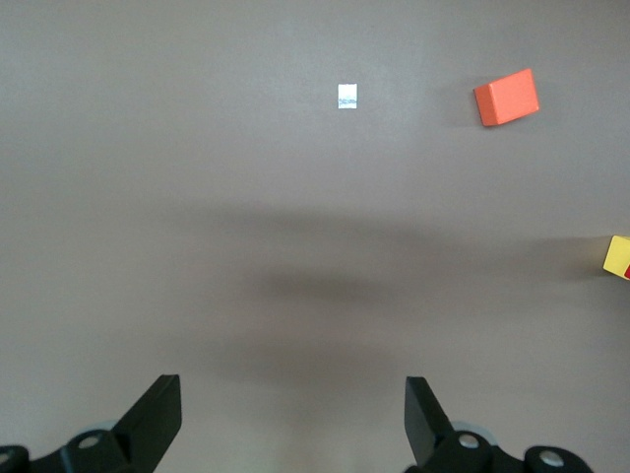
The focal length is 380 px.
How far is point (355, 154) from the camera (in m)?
0.503
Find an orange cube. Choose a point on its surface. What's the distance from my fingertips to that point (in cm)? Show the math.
Where the fingertips would meet: pixel (294, 385), depth: about 16.4 cm
Orange cube: pixel (506, 99), depth: about 43.8 cm
Ahead = object depth - fingertip depth = 43.8 - 16.4 = 27.4 cm
Right of the fingertips: about 22.8 cm
Down from the fingertips: about -22.6 cm
Distance = sqrt(ahead^2 + right^2 + down^2) = sqrt(27.4^2 + 22.8^2 + (-22.6)^2) = 42.2 cm
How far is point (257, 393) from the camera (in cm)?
61.3
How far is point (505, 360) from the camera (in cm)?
58.1
